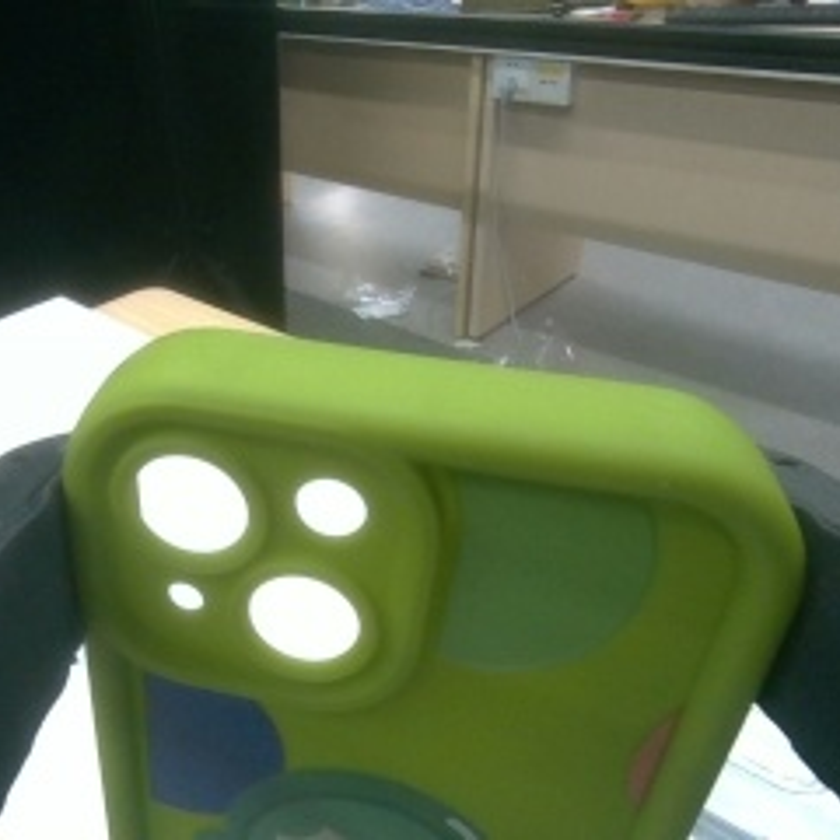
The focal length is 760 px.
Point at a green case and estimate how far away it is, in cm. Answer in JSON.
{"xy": [439, 568], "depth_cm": 8.0}
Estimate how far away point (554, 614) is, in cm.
8.1
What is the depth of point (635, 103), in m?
1.461
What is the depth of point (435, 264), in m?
2.330
